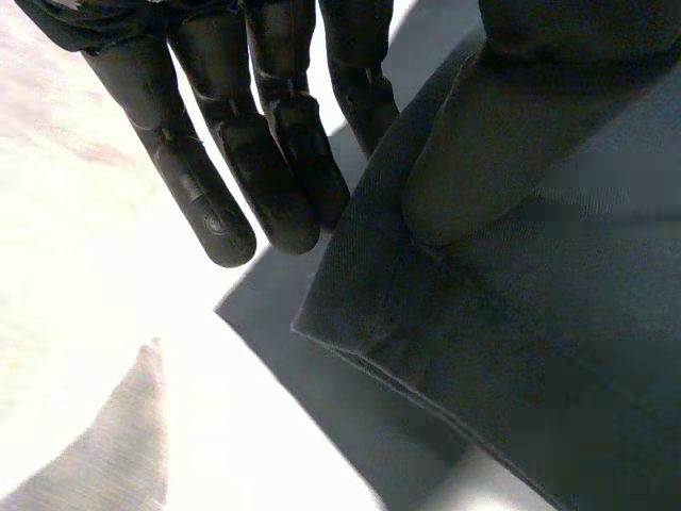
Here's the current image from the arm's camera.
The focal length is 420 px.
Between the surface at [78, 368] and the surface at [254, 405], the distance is 36.9 cm.
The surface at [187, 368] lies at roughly 35.9 cm from the camera.
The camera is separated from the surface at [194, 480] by 28.6 cm.
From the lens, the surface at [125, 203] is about 62.8 cm away.
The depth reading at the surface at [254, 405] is 28.7 cm.
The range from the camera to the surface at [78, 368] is 52.8 cm.
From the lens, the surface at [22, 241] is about 54.8 cm away.
